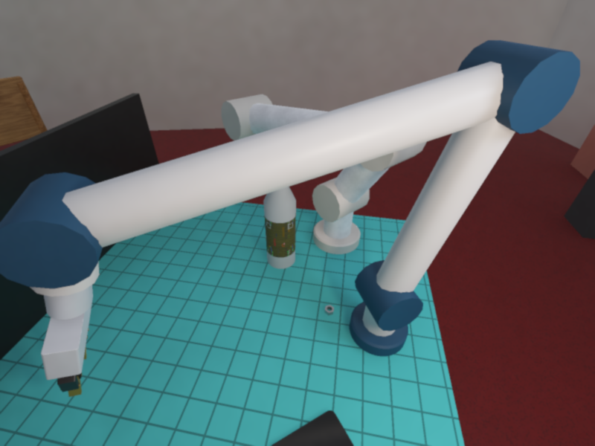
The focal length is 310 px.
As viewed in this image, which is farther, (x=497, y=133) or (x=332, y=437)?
(x=332, y=437)

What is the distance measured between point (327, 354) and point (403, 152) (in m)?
0.426

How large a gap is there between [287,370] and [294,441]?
4.76 inches

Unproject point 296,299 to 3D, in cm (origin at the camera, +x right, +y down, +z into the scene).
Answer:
(-0.3, 18.0, 72.9)

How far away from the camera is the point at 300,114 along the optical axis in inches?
27.97

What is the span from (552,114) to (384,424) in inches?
20.44

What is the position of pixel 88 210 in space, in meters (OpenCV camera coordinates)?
(-0.214, -0.013, 0.316)

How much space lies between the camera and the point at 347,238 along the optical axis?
0.854 metres

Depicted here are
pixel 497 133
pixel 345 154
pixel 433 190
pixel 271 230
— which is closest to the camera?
pixel 345 154

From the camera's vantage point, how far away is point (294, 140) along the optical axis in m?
0.333

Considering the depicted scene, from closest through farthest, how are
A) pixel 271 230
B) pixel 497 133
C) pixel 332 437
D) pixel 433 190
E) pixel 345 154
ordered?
1. pixel 345 154
2. pixel 497 133
3. pixel 433 190
4. pixel 332 437
5. pixel 271 230

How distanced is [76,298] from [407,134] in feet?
1.448

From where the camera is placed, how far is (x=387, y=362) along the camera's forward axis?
1.993 feet

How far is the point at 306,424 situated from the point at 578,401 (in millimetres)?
1280

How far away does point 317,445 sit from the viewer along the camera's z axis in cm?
48.8

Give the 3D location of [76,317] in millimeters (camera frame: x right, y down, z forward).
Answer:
(-282, 121, 393)

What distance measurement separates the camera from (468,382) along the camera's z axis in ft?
3.992

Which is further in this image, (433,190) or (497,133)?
(433,190)

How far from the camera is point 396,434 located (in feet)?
1.669

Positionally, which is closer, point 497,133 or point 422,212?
point 497,133

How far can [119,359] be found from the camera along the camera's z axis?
0.605 m

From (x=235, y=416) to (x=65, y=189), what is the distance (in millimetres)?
439

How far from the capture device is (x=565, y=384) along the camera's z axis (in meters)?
1.215
